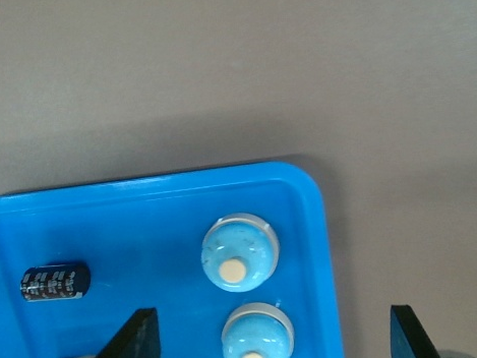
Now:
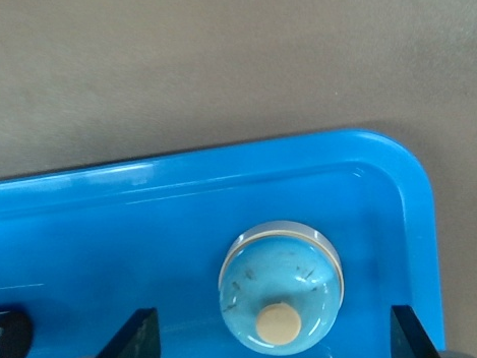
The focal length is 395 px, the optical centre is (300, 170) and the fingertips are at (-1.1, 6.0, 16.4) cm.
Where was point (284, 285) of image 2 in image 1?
[237, 249]
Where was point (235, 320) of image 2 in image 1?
[209, 269]
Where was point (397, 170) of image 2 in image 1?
[301, 186]
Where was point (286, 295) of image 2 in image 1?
[238, 255]
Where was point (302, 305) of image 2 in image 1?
[247, 261]
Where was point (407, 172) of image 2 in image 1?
[307, 187]
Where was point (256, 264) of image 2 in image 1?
[222, 237]
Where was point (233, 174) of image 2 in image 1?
[210, 185]
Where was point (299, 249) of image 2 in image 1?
[246, 229]
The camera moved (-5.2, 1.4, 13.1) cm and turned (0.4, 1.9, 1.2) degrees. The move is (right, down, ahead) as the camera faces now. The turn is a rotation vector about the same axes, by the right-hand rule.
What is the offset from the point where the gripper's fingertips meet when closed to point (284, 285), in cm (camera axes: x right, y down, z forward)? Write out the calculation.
Match in image 1: (237, 249)
Lens distortion: small
Without the rotation = (237, 249) rotated by (-0.4, -1.9, -1.2) degrees = (225, 254)
Disparity in x = 225 - 284 = -59 px
Pixels from centre = 225 - 300 = -75 px
Depth = (focal length * move right - pixels from centre * move ahead) / disparity = (395 * (-5.2) - (-75) * 13.1) / (-59) = (-2054 - (-982.5)) / (-59) = -1071.5 / (-59) = 18.2 cm
Right of the camera = (x - centre x) * depth / focal length = (284 - 300) * 18.2 / 395 = -0.7 cm
Down from the camera = (y - centre y) * depth / focal length = (285 - 170) * 18.2 / 395 = 5.3 cm
From the fingertips = (right, down, depth) - fingertips = (-0.7, 5.3, 18.2) - (-1.1, 6.0, 16.4) = (0.4, -0.7, 1.8) cm
Is that point where the fingertips would close? no
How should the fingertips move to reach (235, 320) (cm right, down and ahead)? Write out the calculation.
Match in image 1: (209, 269)
Lens distortion: small
Without the rotation = (209, 269) rotated by (-0.4, -1.9, -1.2) degrees = (197, 275)
Disparity in y = 275 - 320 = -45 px
Pixels from centre = 275 - 170 = 105 px
Depth = (focal length * move down - pixels from centre * move ahead) / disparity = (395 * 1.4 - 105 * 13.1) / (-45) = (553 - 1375.5) / (-45) = -822.5 / (-45) = 18.3 cm
Right of the camera = (x - centre x) * depth / focal length = (235 - 300) * 18.3 / 395 = -3.0 cm
Down from the camera = (y - centre y) * depth / focal length = (320 - 170) * 18.3 / 395 = 6.9 cm
From the fingertips = (right, down, depth) - fingertips = (-3.0, 6.9, 18.3) - (-1.1, 6.0, 16.4) = (-1.9, 0.9, 1.9) cm
Is that point where the fingertips would close? no
